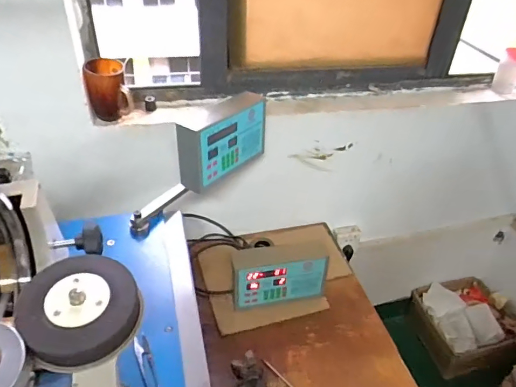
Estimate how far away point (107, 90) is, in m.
0.904
